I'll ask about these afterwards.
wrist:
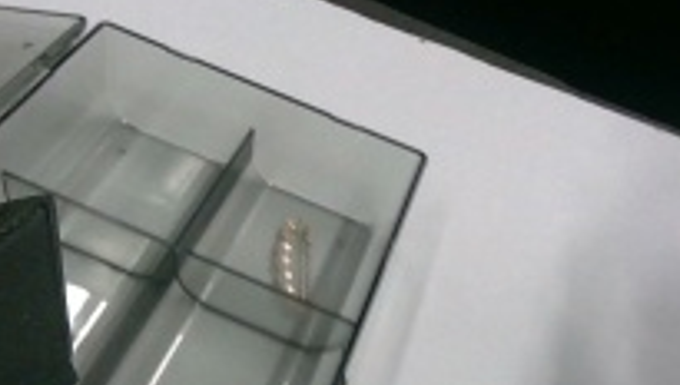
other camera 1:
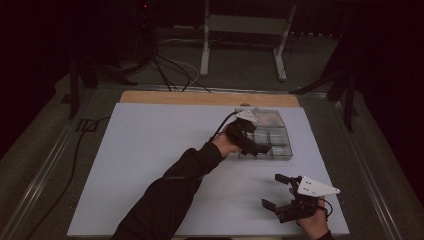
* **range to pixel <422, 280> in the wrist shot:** 26.7 cm
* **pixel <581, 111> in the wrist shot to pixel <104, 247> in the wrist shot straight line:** 23.8 cm
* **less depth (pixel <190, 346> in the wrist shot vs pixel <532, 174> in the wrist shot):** pixel <190, 346> in the wrist shot
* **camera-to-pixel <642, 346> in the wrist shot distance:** 26.9 cm
